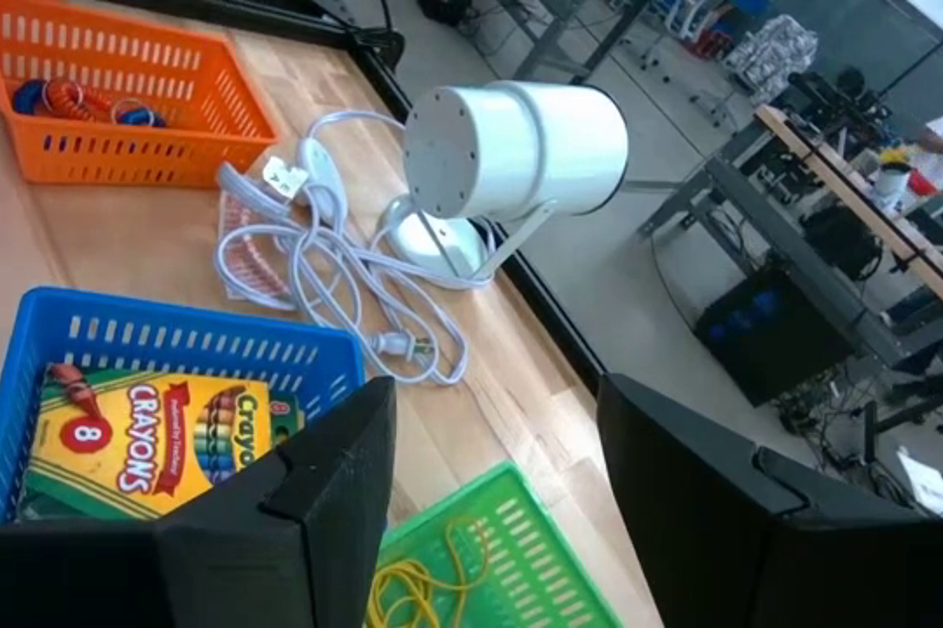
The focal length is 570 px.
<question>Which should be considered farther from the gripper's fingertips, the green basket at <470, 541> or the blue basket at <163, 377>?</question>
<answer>green basket</answer>
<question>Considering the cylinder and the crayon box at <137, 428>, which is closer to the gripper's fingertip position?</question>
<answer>crayon box</answer>
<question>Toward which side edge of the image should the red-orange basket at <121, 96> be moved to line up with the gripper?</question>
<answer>right</answer>
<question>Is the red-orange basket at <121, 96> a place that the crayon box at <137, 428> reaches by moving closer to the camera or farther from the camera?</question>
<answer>farther</answer>
